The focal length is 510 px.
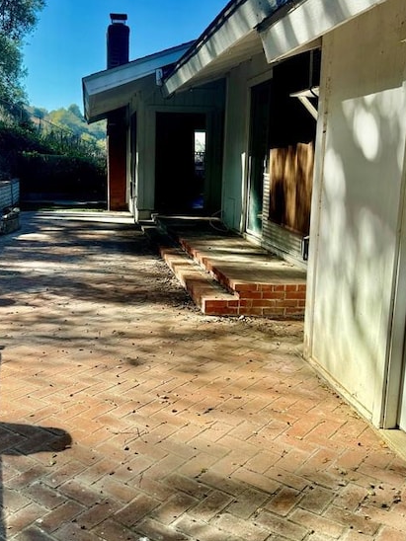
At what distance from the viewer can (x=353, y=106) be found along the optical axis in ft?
10.7

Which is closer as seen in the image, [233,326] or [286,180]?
[233,326]

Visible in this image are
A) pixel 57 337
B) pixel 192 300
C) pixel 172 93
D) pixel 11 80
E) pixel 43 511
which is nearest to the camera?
pixel 43 511

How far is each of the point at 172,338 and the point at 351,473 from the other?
218 cm

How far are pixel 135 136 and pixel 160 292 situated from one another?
692 centimetres

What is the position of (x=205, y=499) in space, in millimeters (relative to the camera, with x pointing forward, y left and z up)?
(2317, -10, -1021)

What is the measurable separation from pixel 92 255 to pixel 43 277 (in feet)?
5.48

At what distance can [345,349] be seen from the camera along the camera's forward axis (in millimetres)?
3417

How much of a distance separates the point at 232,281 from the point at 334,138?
6.80ft

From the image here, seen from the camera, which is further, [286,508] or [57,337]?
[57,337]

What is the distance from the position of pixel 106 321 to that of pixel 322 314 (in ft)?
6.91

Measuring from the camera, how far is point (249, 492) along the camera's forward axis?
2.39 meters

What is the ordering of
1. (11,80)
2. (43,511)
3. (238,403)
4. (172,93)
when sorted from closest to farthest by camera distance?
(43,511)
(238,403)
(172,93)
(11,80)

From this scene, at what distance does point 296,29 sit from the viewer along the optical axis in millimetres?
3333

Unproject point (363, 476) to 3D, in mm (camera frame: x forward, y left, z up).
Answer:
(2543, -764, -988)

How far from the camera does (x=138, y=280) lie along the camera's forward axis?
659 centimetres

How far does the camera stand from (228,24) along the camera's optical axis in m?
4.95

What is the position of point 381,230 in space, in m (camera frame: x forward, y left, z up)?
(2.95, -1.00, 0.23)

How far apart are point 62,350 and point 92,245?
5.21 m

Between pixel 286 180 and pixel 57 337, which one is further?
pixel 286 180

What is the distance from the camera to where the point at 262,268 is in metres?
5.90

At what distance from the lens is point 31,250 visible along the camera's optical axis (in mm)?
8472

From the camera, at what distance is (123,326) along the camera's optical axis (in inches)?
187
